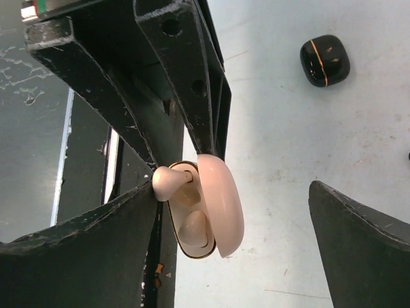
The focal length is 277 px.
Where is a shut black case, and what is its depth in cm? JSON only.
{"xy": [325, 59], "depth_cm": 27.6}
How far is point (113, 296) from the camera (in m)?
0.097
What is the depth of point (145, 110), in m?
0.154
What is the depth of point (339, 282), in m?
0.107
